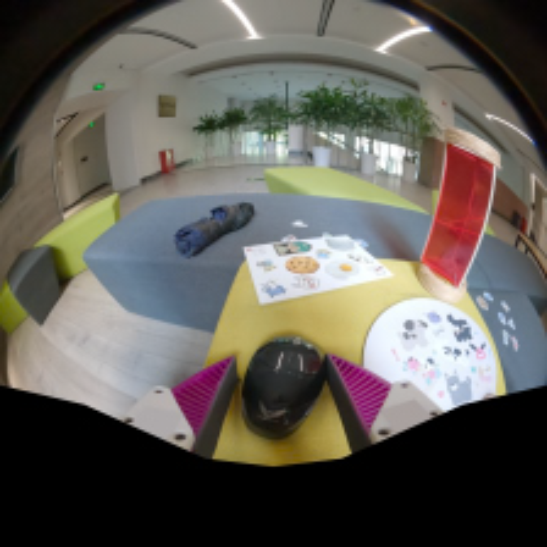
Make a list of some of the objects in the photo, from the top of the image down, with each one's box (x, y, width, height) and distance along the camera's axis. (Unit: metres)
- green potted plant: [339, 78, 30, 81]; 2.731 m
- green potted plant: [295, 83, 52, 83]; 2.673 m
- green potted plant: [357, 93, 34, 83]; 2.605 m
- green potted plant: [249, 95, 39, 59]; 4.735 m
- green potted plant: [220, 107, 27, 49]; 4.835 m
- green potted plant: [193, 110, 27, 49]; 4.912 m
- red fire extinguisher box: [159, 149, 17, 24]; 4.081 m
- lime green bench: [264, 166, 163, 49]; 0.990 m
- dark blue folded umbrella: [173, 203, 81, 56]; 0.422 m
- white rectangular sticker sheet: [244, 234, 149, 71]; 0.308 m

